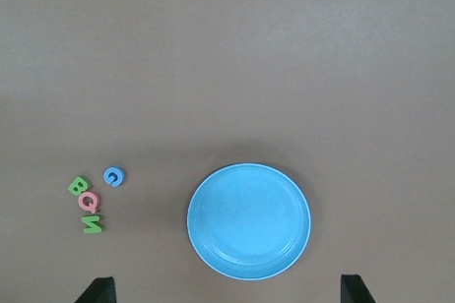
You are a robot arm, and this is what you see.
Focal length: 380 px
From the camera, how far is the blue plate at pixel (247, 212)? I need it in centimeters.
62.4 centimeters

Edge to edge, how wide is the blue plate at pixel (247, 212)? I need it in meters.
0.197 meters

